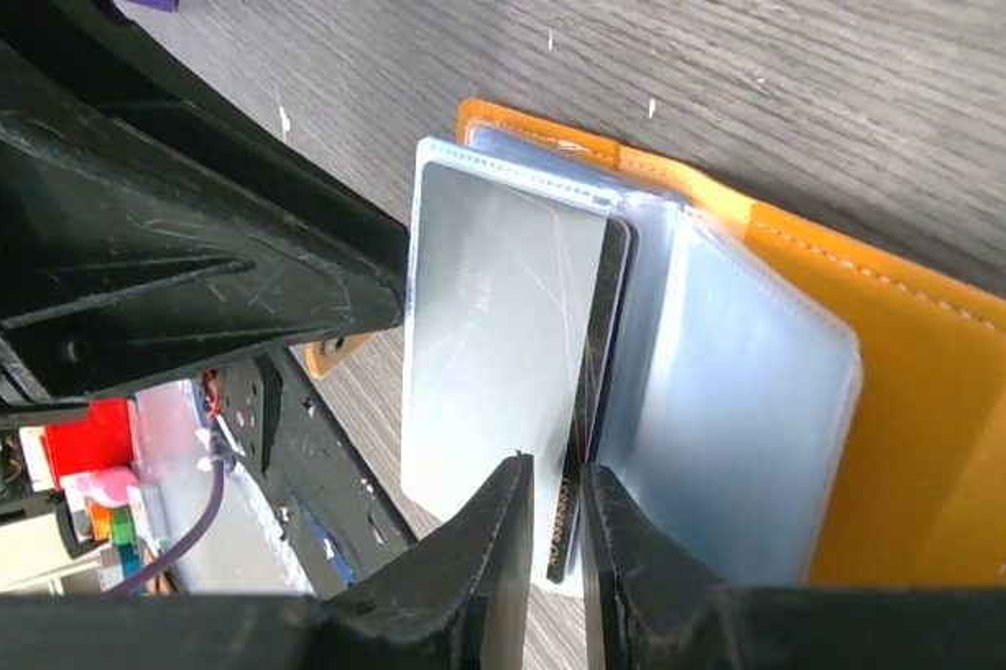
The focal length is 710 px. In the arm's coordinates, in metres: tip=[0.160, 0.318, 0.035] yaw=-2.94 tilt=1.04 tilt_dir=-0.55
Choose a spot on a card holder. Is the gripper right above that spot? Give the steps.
Card holder: pixel (1003, 394)
Where the gripper would land: (557, 475)
Error right in the picture ≈ 0.078 m
Error up in the picture ≈ 0.031 m
Picture right, in the arm's axes = (cos(yaw), sin(yaw)) = (cos(-2.94), sin(-2.94)) = (-0.980, -0.200)
Picture up, in the arm's axes = (-sin(yaw), cos(yaw)) = (0.200, -0.980)
Move = error right * picture right + error up * picture up = 0.078 * (-0.980, -0.200) + 0.031 * (0.200, -0.980) = (-0.070, -0.046) m
New position = tip + move = (0.160, 0.318) + (-0.070, -0.046) = (0.090, 0.272) m
Length of the move = sqrt((-0.070)^2 + (-0.046)^2) = 0.084 m
Lined up (within 0.02 m)? 0.084 >= 0.02, so no
